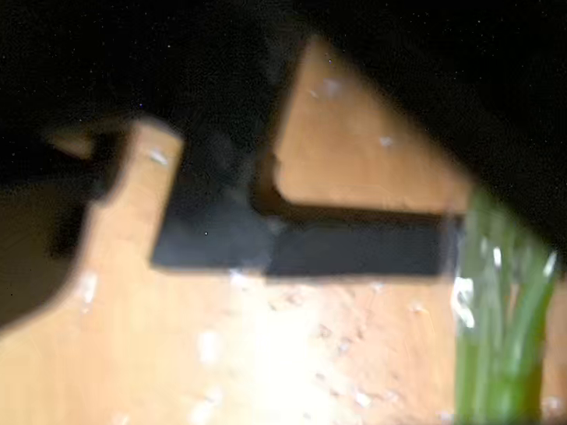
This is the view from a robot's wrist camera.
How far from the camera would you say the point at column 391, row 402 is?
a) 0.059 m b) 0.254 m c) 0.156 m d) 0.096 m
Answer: c) 0.156 m
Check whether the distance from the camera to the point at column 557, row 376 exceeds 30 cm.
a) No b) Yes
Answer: a) No
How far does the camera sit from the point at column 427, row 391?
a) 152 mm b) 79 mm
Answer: a) 152 mm
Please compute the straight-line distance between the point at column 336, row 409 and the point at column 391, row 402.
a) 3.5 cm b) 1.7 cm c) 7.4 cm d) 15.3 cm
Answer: b) 1.7 cm
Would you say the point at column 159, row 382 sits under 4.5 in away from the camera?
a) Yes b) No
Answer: b) No
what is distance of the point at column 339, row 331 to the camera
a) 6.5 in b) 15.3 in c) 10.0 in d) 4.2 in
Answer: a) 6.5 in
